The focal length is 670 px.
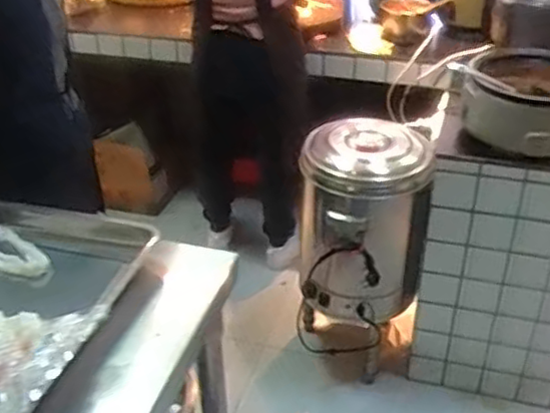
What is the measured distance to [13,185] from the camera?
1.66 m

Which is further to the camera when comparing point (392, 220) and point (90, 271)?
point (392, 220)

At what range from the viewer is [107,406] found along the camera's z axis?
87.8 cm

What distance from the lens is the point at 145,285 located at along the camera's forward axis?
42.23 inches

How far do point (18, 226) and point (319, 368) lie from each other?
3.401 ft

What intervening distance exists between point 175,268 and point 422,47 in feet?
4.41

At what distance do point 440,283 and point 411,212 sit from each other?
0.782 ft

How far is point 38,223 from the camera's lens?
3.834ft

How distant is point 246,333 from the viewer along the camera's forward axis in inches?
81.65

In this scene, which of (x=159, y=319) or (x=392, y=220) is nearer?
(x=159, y=319)

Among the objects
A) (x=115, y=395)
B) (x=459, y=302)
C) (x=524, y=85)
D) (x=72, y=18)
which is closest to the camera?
(x=115, y=395)

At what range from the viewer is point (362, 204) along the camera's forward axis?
5.359ft

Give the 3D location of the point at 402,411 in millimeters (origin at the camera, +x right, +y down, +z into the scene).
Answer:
(348, 561, 1847)

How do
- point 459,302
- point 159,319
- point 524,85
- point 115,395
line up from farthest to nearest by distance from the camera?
point 459,302 → point 524,85 → point 159,319 → point 115,395

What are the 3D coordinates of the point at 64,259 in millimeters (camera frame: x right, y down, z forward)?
(-351, 88, 1122)

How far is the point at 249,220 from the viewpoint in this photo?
249.8cm

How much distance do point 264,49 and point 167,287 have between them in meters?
1.14

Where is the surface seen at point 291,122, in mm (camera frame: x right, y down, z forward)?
(54, -282, 2273)

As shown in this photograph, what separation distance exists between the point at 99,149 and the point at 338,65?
0.97 metres

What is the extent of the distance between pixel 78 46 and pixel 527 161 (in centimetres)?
155.9

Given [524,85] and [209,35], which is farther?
[209,35]

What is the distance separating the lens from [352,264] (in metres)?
1.69

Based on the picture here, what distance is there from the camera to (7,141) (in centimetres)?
154.9
